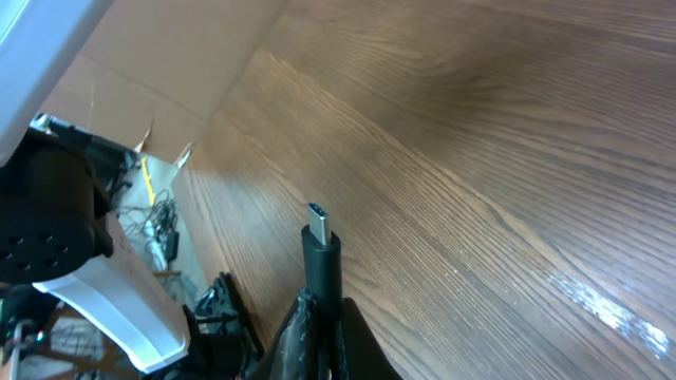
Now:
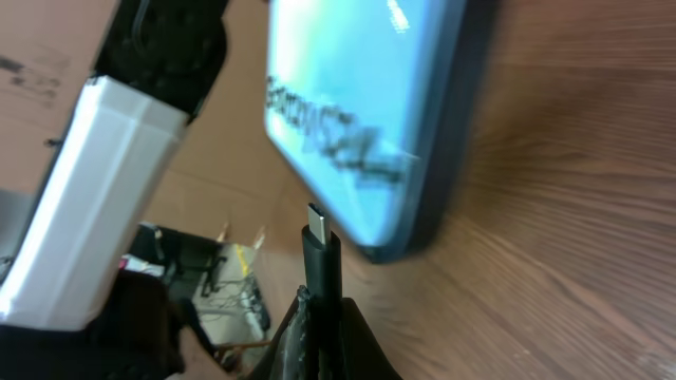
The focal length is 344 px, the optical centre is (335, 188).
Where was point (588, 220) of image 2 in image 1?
[531, 160]
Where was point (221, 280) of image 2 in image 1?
[123, 205]
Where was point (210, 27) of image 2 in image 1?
moved
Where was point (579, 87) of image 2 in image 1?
[546, 38]
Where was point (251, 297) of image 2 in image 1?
[157, 226]
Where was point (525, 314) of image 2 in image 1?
[460, 239]
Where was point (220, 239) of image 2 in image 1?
[137, 149]
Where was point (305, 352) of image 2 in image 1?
on the gripper
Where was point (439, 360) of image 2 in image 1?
[372, 278]
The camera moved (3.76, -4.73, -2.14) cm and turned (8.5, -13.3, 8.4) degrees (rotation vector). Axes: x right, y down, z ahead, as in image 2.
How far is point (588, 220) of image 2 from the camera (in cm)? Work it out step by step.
In image 1: (531, 160)
Lens distortion: small
Corrected for the turn = (531, 160) rotated by (-8.5, 13.3, -8.4) degrees = (649, 171)
Parallax in x = 649 - 588 = 61 px
Pixels from centre = 649 - 335 = 314 px
Depth = (focal length · move right - pixels from centre · move ahead) / parallax = (344 · 3.76 - 314 · (-2.14)) / 61 = (1293.44 - (-671.96)) / 61 = 1965.4 / 61 = 32.2 cm
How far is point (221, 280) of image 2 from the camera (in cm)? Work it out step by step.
In image 1: (123, 205)
Lens distortion: small
Corrected for the turn = (123, 205) rotated by (-8.5, 13.3, -8.4) degrees = (225, 275)
Parallax in y = 275 - 280 = -5 px, too small to triangulate
Depth ≈ 371.8 cm
